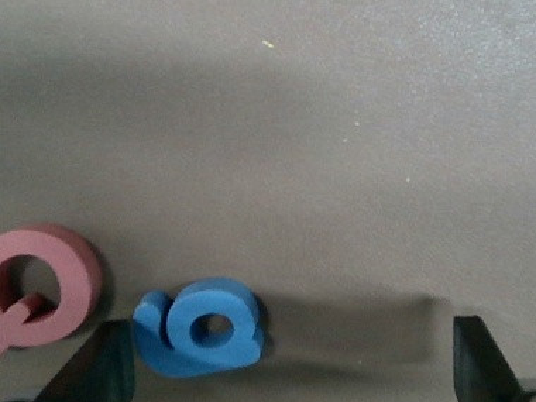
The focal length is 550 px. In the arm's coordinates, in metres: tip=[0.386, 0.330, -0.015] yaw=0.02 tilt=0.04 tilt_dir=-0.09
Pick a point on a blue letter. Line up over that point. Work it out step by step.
Blue letter: pixel (199, 325)
Going straight down, the gripper lands at: (294, 325)
Offset right in the picture ≈ -0.026 m
Offset up in the picture ≈ 0.008 m
Picture right, in the arm's axes = (cos(yaw), sin(yaw)) = (cos(0.02), sin(0.02)) = (1.000, 0.020)
Picture up, in the arm's axes = (-sin(yaw), cos(yaw)) = (-0.020, 1.000)
Move = offset right × picture right + offset up × picture up = -0.026 × (1.000, 0.020) + 0.008 × (-0.020, 1.000) = (-0.026, 0.007) m
New position = tip + move = (0.386, 0.330) + (-0.026, 0.007) = (0.360, 0.337) m
Distance to move = √((-0.026)² + 0.007²) = 0.027 m
Lined up before moving (within 0.02 m)? 0.027 ≥ 0.02, so no
